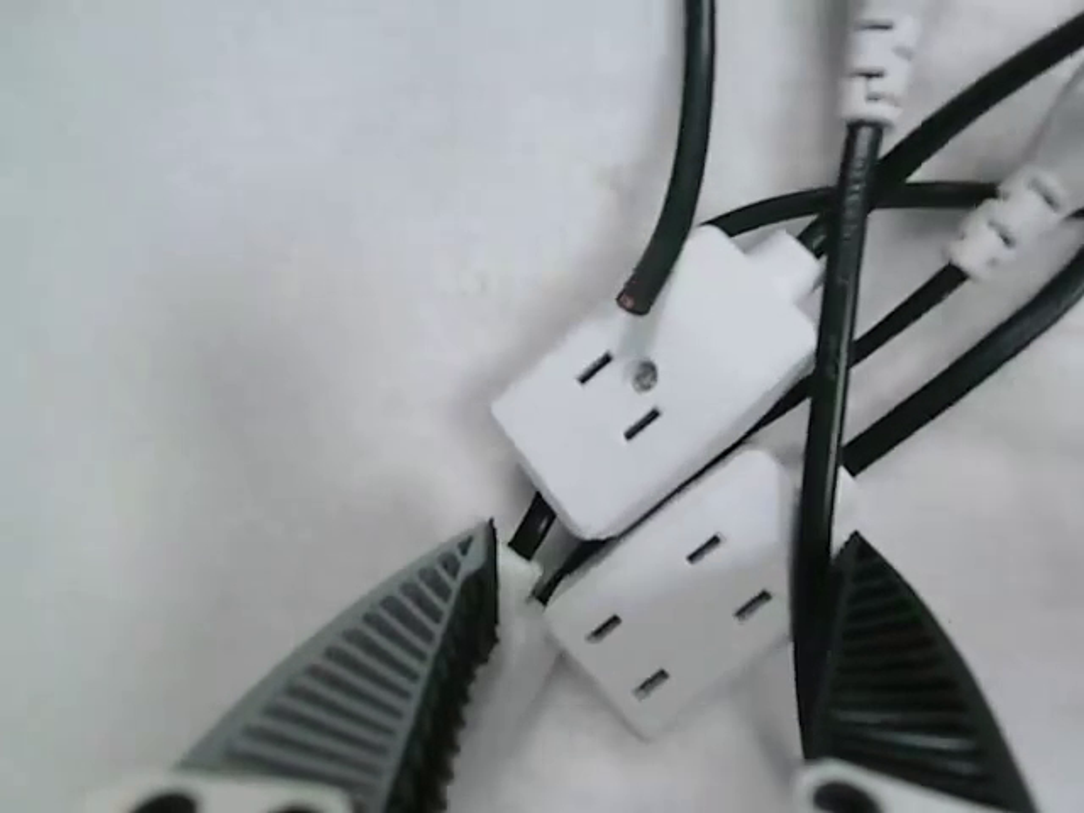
1. What's the minimum gripper opening that fits around the white outlet socket?
A: 6 centimeters B: 11 centimeters C: 3 centimeters
C
2. Before I go further, how long is the white outlet socket?
A: 5 centimeters B: 24 centimeters C: 8 centimeters D: 14 centimeters
A
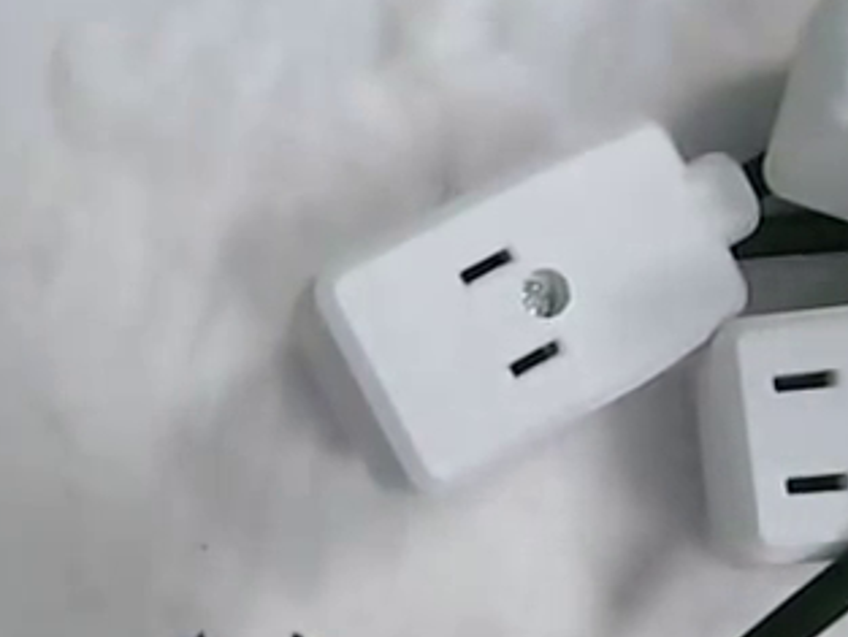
3. Before I go further, how long is the outlet?
A: 4 centimeters B: 22 centimeters C: 8 centimeters D: 13 centimeters
A
